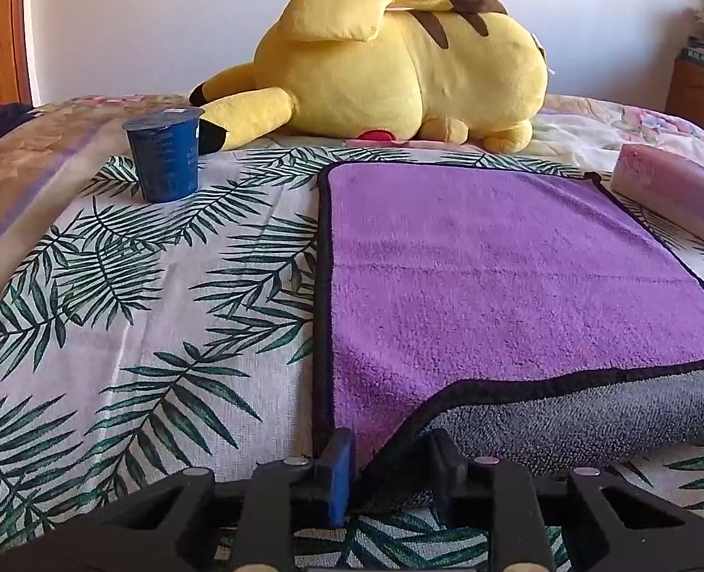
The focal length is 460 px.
Can you tell how far pixel (610, 439) is from the camera? Tell me briefly.
Answer: The depth is 14.9 centimeters.
Looking at this photo, would you say pixel (702, 230) is nearer to the camera than pixel (548, 58)? Yes or no?
Answer: Yes.
please estimate depth for pixel (680, 91)
Tell me briefly.
Answer: About 137.7 centimeters.
Find which of pixel (481, 436) and pixel (347, 5) lies farther from the camera. Tell me briefly.
Answer: Pixel (347, 5), by depth.
Depth of pixel (87, 330) from the viewer? Tell me briefly.
Answer: About 21.6 centimeters from the camera.
How far would I have to move to get from pixel (702, 230) to pixel (610, 439) in a straight line? Tell me briefly.
Answer: Roughly 34.2 centimeters in a straight line.
